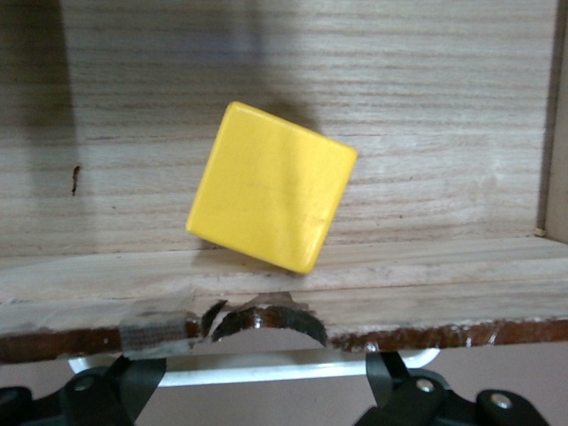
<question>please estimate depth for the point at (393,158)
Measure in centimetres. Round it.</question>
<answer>17 cm, roughly.</answer>
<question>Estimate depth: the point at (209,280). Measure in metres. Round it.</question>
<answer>That's 0.14 m.</answer>
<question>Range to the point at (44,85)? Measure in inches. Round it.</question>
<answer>6 in.</answer>
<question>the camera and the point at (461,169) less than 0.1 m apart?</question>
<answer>no</answer>
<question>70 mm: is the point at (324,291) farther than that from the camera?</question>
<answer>yes</answer>
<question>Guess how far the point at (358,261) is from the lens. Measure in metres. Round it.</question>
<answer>0.15 m from the camera.</answer>
